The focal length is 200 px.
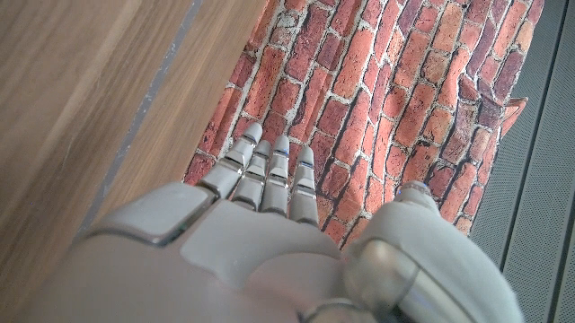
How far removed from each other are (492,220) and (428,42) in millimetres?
1146

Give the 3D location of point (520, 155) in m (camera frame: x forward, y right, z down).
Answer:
(1.190, 1.369, -0.070)

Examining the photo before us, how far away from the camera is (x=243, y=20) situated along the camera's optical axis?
446mm

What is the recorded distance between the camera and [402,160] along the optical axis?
627mm

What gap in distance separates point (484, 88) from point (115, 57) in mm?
918

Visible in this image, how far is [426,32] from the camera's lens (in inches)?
24.83

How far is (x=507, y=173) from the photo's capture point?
1211mm

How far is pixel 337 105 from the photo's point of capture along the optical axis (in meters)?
0.528

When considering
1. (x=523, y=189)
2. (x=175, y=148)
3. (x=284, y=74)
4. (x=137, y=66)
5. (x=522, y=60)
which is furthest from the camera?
(x=523, y=189)

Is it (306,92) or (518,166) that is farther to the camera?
(518,166)

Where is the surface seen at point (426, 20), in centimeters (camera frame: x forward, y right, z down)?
(64.0, 43.4, -44.0)

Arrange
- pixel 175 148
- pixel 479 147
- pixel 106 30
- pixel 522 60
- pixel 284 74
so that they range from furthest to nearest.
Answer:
pixel 522 60
pixel 479 147
pixel 284 74
pixel 175 148
pixel 106 30

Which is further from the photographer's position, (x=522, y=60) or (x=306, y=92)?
(x=522, y=60)

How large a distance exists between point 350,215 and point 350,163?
13.7 centimetres

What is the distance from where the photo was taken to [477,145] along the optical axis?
582mm

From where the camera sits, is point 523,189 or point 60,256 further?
point 523,189

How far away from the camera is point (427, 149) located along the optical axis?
60.1cm

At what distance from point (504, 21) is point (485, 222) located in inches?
40.62

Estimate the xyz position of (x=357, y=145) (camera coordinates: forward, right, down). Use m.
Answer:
(0.536, 0.177, -0.056)

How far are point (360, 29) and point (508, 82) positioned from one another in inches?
22.02

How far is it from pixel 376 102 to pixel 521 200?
1.194 metres

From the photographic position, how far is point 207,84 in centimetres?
39.7

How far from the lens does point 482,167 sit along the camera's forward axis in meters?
0.608
